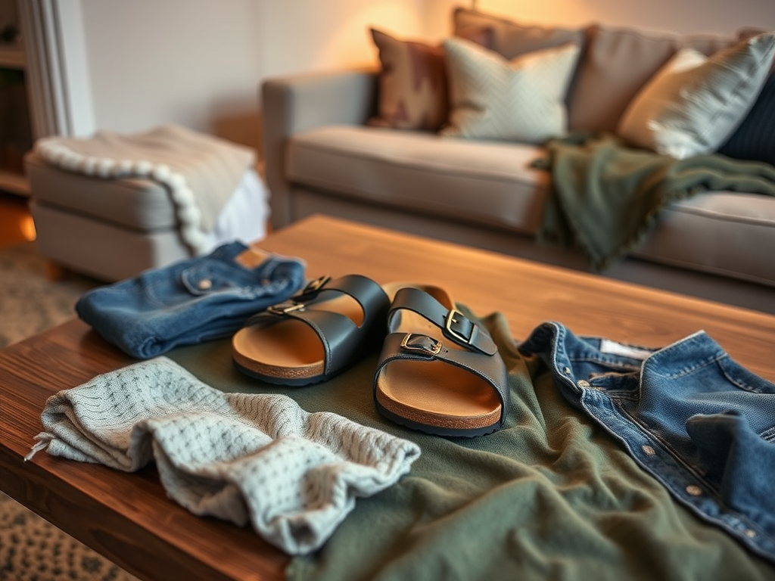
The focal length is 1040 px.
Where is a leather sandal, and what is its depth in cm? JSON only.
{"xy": [312, 331], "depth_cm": 101.8}
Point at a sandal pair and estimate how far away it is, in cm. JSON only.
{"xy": [411, 355], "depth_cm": 92.2}
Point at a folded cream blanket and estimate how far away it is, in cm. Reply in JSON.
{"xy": [225, 450], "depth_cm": 84.8}
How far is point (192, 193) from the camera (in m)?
1.492
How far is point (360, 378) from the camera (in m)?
0.974
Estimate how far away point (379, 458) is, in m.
0.851
